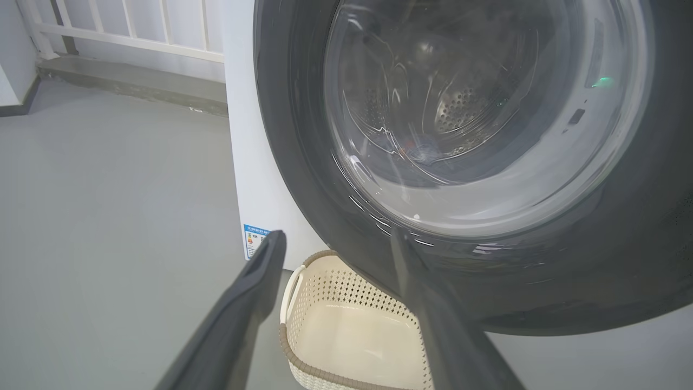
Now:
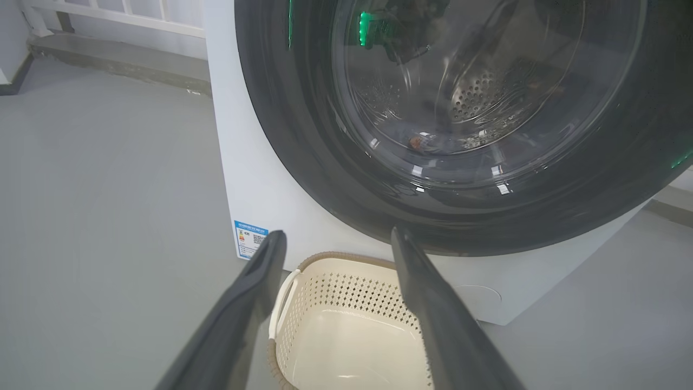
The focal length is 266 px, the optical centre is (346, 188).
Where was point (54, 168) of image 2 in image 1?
[67, 183]
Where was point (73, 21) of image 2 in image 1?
[77, 44]
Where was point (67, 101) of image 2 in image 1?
[75, 120]
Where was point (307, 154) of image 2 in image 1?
[311, 162]
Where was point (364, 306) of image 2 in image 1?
[363, 301]
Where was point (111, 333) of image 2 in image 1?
[131, 331]
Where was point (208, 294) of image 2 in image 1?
[219, 294]
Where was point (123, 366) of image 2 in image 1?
[144, 360]
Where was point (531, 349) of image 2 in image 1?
[518, 336]
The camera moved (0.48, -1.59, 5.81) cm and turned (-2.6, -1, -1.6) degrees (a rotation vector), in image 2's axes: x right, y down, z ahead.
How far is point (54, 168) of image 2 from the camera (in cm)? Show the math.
Match in image 1: (67, 183)
Lens distortion: too large to triangulate
Depth ≈ 69.3 cm
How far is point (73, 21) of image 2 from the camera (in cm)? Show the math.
Match in image 1: (77, 44)
Lens distortion: too large to triangulate
Depth ≈ 118.2 cm
